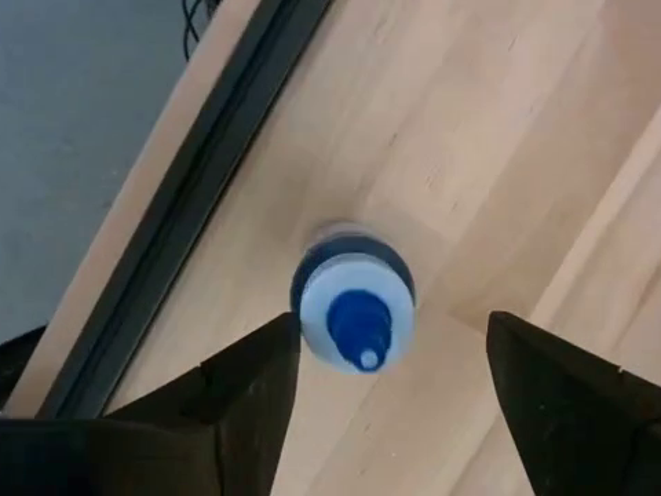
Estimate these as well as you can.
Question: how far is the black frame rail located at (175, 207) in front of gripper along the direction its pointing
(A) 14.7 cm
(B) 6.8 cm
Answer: (B) 6.8 cm

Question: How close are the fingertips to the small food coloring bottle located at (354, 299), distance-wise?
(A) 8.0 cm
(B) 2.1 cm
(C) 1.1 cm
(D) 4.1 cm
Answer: (B) 2.1 cm

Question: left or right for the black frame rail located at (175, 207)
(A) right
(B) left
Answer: (B) left

